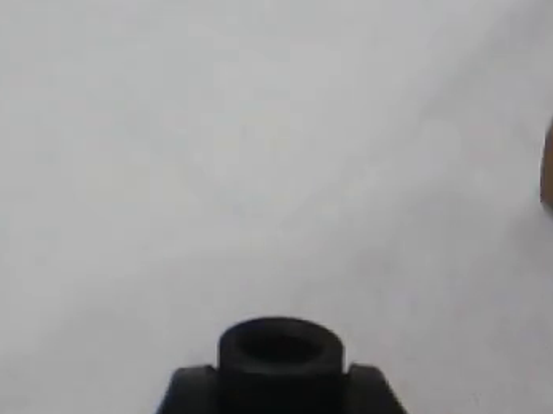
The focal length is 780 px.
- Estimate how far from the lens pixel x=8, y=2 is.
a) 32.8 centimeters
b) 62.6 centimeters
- b
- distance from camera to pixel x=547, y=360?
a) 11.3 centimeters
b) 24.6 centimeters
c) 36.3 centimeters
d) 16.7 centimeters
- c
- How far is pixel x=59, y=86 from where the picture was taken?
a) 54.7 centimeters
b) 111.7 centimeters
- a
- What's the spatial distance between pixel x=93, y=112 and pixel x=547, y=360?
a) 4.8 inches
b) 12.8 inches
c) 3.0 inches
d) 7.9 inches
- b
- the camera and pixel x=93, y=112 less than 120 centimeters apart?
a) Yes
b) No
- a
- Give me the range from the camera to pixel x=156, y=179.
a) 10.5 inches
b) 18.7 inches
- b
